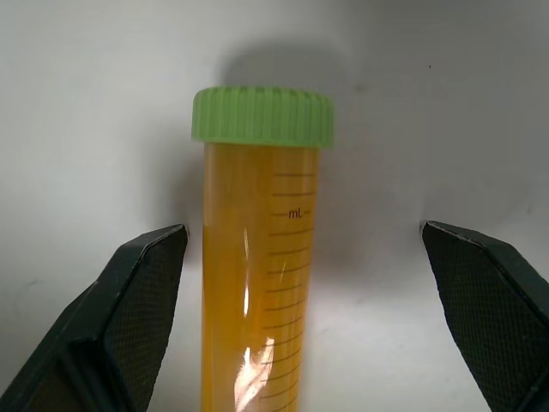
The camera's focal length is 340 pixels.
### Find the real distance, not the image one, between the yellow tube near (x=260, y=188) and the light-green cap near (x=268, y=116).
1.6 cm

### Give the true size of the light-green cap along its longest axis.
3.2 cm

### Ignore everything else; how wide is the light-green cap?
1.2 cm

